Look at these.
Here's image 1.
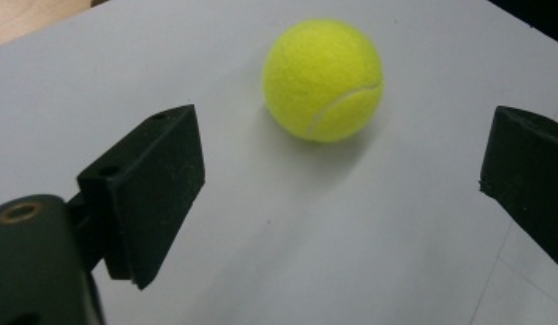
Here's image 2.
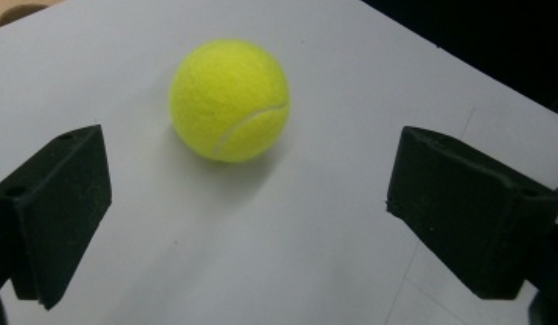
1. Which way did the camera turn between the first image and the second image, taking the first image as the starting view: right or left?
right
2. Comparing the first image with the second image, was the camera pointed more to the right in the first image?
no
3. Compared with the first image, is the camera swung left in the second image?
no
